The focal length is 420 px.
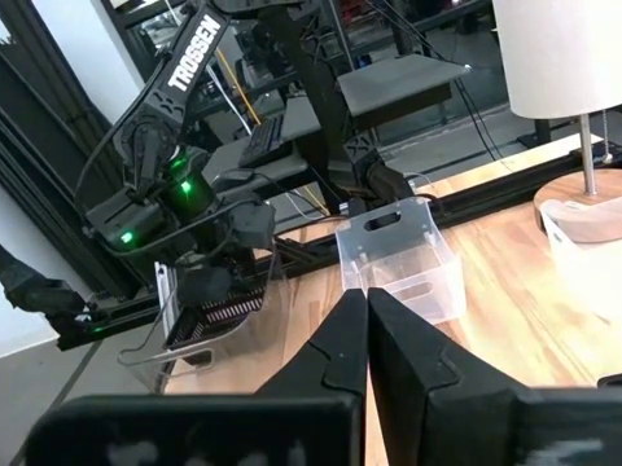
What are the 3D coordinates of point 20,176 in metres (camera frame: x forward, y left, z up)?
(2.622, 1.791, 0.348)

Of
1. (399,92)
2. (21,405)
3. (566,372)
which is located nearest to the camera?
(566,372)

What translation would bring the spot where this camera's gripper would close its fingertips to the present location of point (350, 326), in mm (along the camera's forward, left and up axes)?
(-30, 8, 1)

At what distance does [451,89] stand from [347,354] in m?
1.024

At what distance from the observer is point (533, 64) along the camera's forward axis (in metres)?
0.442

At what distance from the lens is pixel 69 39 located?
327.6 centimetres

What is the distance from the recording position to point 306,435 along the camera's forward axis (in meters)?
0.034

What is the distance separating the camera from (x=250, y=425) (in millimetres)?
34

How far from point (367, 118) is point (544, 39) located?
57.8cm

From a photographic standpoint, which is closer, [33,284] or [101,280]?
[33,284]

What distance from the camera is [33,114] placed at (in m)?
2.708

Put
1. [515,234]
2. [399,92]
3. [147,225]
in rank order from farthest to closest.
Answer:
[399,92], [515,234], [147,225]

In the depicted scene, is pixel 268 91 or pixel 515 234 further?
pixel 268 91

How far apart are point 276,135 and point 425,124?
2774mm

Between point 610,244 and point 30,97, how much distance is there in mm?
3277

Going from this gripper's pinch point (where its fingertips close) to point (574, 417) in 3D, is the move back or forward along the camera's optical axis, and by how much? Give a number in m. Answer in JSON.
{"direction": "back", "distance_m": 0.076}

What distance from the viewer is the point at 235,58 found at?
3.645 m

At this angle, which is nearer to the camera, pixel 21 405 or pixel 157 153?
pixel 157 153

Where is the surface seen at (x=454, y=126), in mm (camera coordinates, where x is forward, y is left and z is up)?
(3601, -1267, 943)

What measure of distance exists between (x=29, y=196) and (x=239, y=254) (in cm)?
276.3

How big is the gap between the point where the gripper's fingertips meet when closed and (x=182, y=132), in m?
0.393

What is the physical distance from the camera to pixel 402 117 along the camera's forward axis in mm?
991

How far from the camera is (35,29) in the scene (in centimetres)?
58.0

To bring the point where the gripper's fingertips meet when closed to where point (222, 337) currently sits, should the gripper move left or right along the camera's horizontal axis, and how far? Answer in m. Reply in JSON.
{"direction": "left", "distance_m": 0.113}

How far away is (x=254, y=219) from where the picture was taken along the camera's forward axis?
0.507m

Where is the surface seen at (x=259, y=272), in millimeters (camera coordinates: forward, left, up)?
(642, 77, -60)

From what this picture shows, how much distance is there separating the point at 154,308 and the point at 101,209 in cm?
39.8
